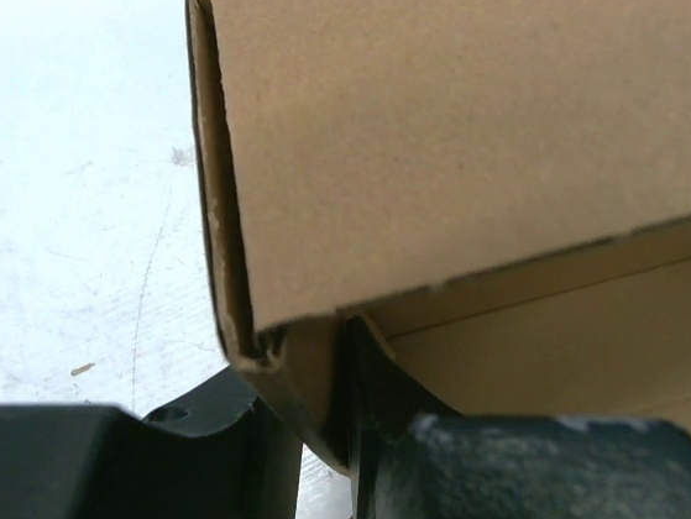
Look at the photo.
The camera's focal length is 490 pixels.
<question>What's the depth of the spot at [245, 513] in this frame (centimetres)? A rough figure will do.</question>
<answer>From the viewpoint of this photo, the spot at [245, 513] is 6 cm away.</answer>
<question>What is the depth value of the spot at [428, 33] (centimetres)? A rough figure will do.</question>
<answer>The spot at [428, 33] sits 9 cm from the camera.</answer>
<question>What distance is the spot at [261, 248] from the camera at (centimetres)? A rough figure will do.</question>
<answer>Seen from the camera, the spot at [261, 248] lies at a depth of 7 cm.</answer>
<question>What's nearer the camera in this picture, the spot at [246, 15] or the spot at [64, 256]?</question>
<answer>Looking at the spot at [246, 15] and the spot at [64, 256], the camera sits closer to the spot at [246, 15].</answer>
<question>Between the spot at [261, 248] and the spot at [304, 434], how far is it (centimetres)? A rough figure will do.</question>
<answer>The Euclidean distance from the spot at [304, 434] to the spot at [261, 248] measures 5 cm.</answer>
